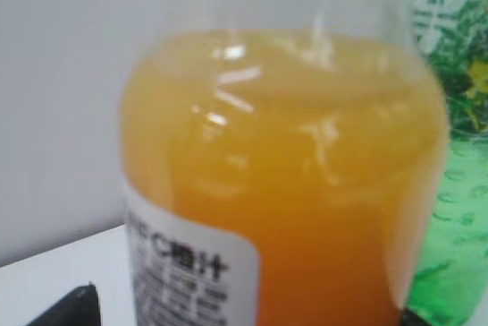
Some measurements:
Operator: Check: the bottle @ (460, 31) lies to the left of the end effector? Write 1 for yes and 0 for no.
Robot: 0
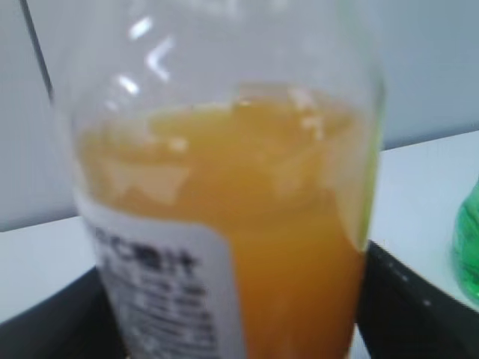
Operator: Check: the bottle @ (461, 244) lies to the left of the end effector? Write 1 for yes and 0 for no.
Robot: 0
